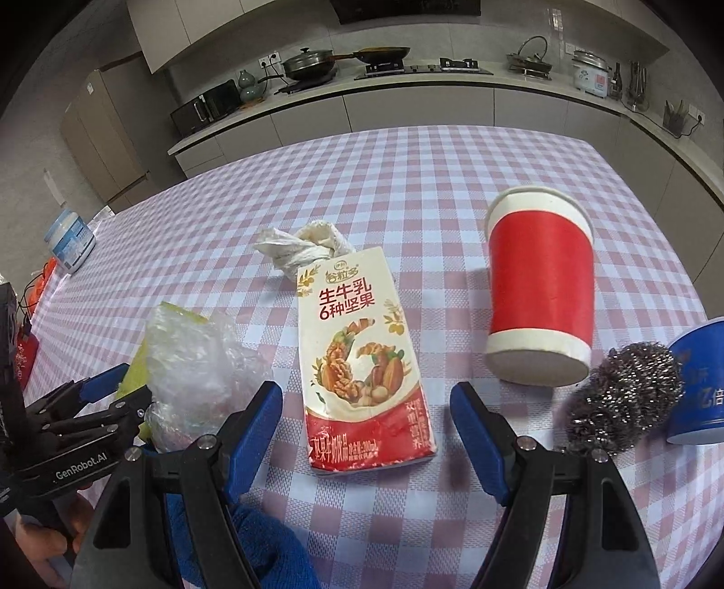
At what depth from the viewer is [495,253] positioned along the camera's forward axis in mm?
118

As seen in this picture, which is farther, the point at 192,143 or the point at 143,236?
the point at 192,143

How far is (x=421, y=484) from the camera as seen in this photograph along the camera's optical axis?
0.349ft

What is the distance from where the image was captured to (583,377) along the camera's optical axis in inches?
3.54

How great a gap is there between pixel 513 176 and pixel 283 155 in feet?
1.04

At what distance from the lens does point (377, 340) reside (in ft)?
0.38

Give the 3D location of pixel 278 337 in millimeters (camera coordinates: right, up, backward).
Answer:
(-54, -16, -170)

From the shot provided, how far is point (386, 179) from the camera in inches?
10.01

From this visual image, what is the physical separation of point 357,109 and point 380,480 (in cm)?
153.2

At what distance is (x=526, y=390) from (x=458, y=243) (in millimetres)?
111

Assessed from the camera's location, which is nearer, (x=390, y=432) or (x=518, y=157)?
(x=390, y=432)

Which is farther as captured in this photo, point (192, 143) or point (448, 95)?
point (192, 143)

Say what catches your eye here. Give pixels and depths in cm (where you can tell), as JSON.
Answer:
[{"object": "white jar", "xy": [67, 244]}, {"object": "red paper cup", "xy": [539, 290], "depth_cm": 9.3}, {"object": "tissue wad", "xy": [307, 249], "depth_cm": 17.3}, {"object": "steel wool ball", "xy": [624, 399]}, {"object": "milk carton", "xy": [357, 353], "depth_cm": 11.6}, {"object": "blue bowl", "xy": [702, 384]}]

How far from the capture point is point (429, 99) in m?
1.05

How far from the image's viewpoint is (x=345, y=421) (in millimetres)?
102

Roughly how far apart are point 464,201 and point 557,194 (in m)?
0.12

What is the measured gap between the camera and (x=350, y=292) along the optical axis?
135 mm

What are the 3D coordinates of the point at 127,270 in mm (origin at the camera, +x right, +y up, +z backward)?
(-346, 61, -294)
